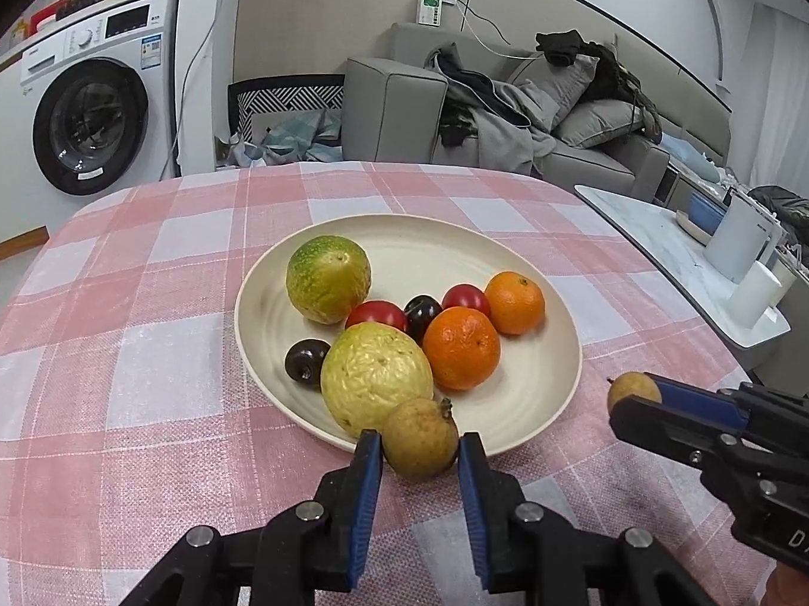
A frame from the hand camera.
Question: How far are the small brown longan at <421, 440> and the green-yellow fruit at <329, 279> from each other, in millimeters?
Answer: ~98mm.

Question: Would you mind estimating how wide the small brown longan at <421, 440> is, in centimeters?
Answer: ~2.5cm.

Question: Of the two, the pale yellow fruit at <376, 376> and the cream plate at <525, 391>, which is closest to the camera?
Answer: The pale yellow fruit.

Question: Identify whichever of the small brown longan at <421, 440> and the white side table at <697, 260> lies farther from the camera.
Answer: The white side table.

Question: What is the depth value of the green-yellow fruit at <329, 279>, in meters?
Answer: ~0.173m.

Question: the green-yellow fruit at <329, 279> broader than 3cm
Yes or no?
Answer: Yes.

